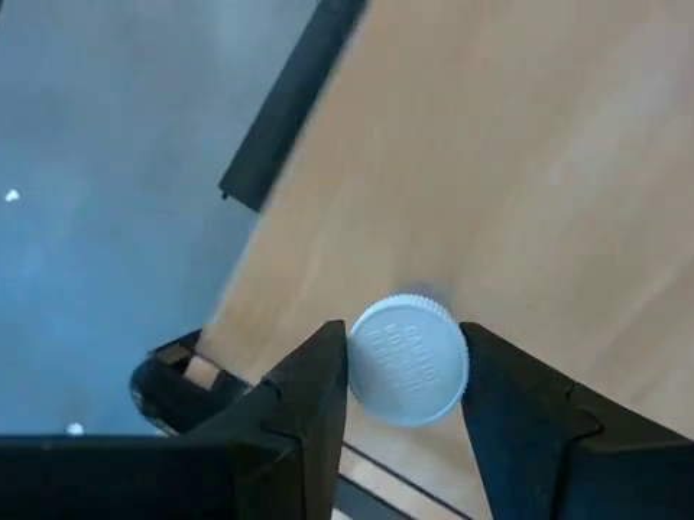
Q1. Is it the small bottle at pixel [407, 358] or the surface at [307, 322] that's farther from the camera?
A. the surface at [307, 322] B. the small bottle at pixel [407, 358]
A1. A. the surface at [307, 322]

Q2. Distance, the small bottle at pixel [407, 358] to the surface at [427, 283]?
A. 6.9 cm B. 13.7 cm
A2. A. 6.9 cm

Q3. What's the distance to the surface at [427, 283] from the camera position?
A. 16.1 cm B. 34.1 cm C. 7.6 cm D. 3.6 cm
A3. A. 16.1 cm

